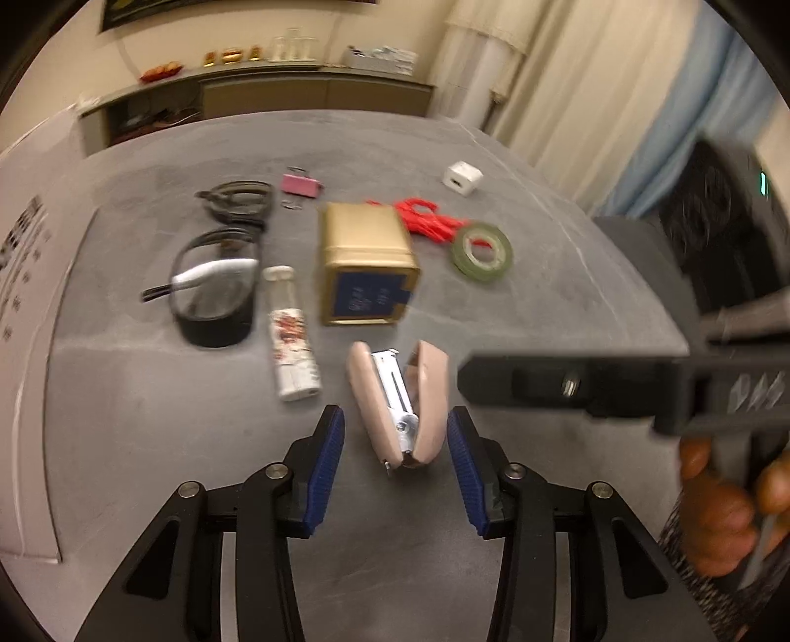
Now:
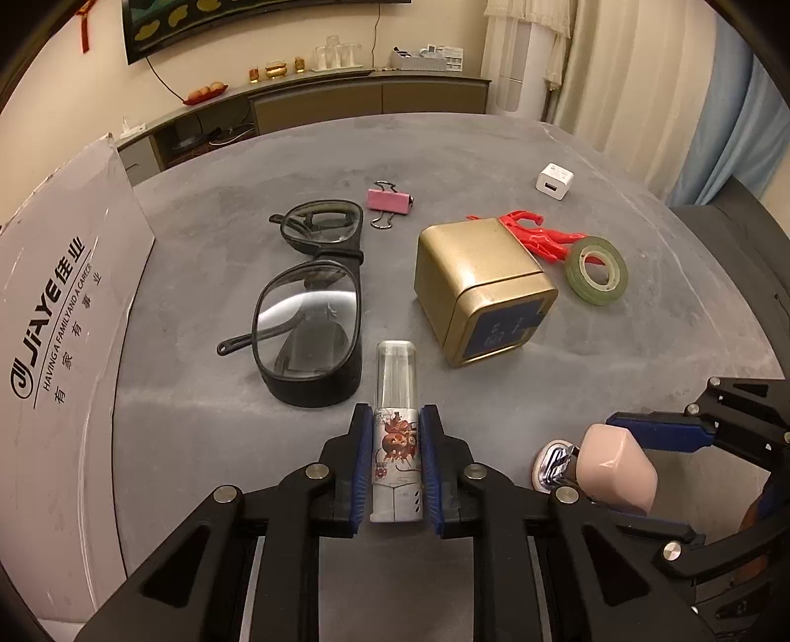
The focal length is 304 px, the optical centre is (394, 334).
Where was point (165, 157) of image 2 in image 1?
[112, 133]
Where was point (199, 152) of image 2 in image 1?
[144, 131]
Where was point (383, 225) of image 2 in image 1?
[293, 206]
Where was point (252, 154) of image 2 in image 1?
[191, 137]
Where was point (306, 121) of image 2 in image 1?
[249, 110]
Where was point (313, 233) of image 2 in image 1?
[230, 207]
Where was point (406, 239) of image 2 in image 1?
[311, 218]
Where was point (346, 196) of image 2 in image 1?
[265, 179]
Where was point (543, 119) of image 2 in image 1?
[482, 127]
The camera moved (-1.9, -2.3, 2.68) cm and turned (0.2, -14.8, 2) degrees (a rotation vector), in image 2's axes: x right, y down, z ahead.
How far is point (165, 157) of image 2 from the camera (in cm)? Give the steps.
In image 1: (112, 133)
Lens distortion: too large to triangulate
Estimated depth ≈ 92.5 cm
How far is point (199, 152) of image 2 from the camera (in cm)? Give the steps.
In image 1: (144, 131)
Lens distortion: too large to triangulate
Estimated depth ≈ 100.3 cm
